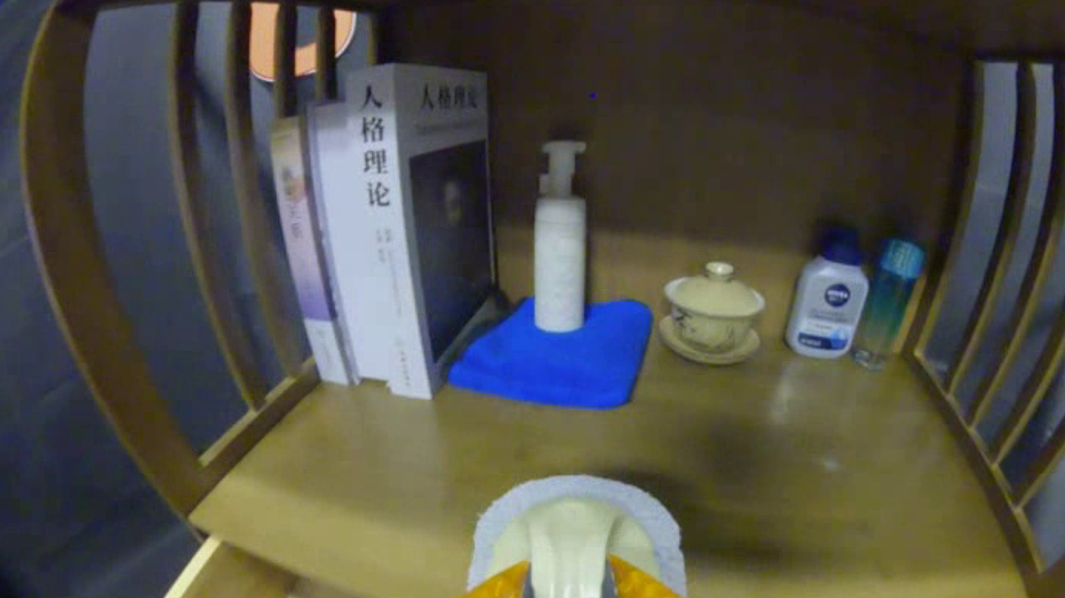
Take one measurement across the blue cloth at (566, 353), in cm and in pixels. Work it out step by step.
Real size: about 13.4 cm
Edges: (465, 352), (643, 354)
Size in the image = sqrt((643 - 465)^2 + (354 - 352)^2) = 178 px
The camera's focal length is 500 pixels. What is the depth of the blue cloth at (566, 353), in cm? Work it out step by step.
Distance from the camera = focal length * real size / size in the image = 500 * 13.4 / 178 = 37.6 cm
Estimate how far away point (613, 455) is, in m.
0.305
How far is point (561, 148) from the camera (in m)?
0.368
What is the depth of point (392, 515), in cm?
25.4
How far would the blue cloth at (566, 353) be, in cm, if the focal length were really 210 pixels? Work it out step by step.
Distance from the camera = focal length * real size / size in the image = 210 * 13.4 / 178 = 15.8 cm
